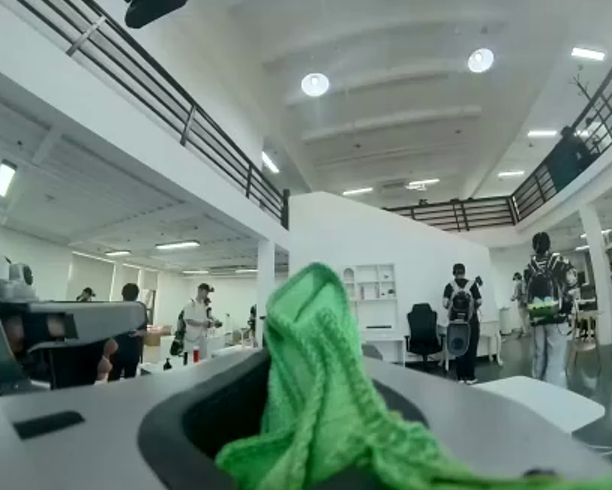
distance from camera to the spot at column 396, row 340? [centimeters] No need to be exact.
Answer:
318 cm
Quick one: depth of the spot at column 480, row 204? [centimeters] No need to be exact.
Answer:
458 cm
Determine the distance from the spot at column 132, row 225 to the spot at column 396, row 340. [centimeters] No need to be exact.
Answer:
469 cm
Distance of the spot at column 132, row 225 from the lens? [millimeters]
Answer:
3230 mm
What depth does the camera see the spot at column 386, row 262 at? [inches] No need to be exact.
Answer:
143 in
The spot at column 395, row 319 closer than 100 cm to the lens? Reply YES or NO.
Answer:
NO
